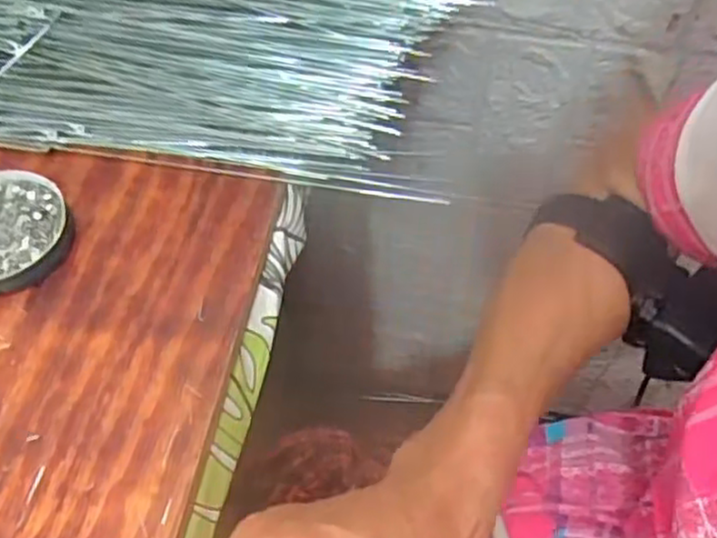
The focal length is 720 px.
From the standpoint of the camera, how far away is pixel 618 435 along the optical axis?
494 millimetres

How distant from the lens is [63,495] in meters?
0.35

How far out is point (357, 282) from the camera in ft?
3.09

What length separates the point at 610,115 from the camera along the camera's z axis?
649mm

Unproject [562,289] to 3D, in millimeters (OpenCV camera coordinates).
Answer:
(92, 10, 331)

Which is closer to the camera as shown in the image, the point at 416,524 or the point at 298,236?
the point at 416,524

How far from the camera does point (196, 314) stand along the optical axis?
40.8 centimetres

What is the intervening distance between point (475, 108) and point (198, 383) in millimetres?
393

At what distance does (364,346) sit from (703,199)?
82.4 cm

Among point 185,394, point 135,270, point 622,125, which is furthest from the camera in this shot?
point 622,125

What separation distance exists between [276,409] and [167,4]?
81.3 centimetres

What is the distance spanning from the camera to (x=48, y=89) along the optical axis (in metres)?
0.50

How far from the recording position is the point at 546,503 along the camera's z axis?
451 millimetres

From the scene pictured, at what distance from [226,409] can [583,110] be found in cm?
42.4

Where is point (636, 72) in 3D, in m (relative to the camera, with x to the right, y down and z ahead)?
(0.224, -0.157, 0.611)

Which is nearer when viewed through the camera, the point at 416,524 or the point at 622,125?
the point at 416,524

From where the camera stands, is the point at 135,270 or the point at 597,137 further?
the point at 597,137

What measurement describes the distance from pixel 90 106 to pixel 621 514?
0.43m

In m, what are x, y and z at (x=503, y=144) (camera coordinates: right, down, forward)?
(0.134, -0.113, 0.689)

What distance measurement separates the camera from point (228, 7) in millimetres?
515

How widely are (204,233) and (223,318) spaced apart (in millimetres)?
63

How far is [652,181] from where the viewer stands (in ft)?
1.11

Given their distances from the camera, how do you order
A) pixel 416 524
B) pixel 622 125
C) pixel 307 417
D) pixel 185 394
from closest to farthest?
pixel 416 524 → pixel 185 394 → pixel 622 125 → pixel 307 417
